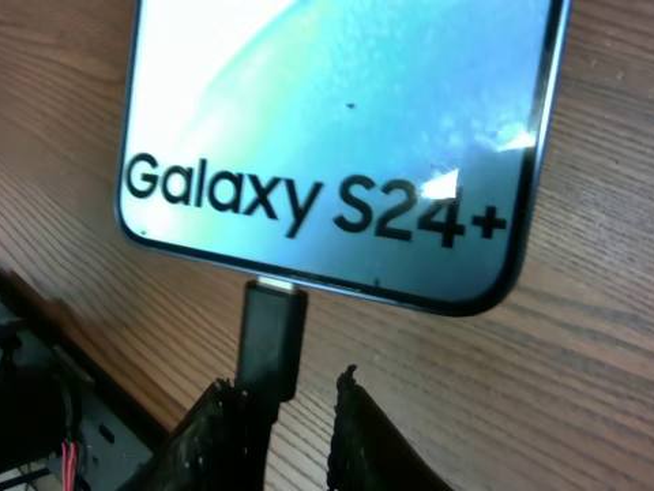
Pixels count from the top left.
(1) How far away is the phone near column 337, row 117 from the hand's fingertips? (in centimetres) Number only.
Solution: 6.0
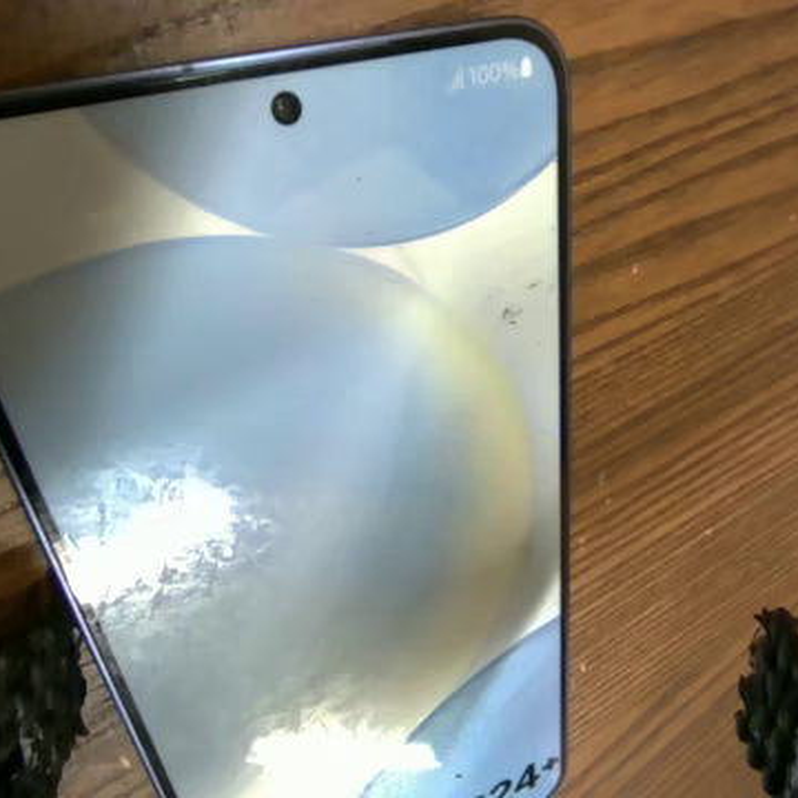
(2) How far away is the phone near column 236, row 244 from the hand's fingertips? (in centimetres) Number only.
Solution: 5.7
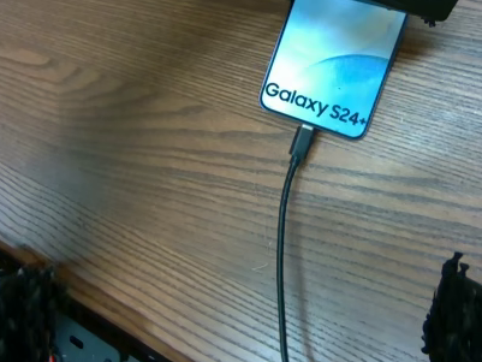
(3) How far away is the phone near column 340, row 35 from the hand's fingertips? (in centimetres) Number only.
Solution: 20.5
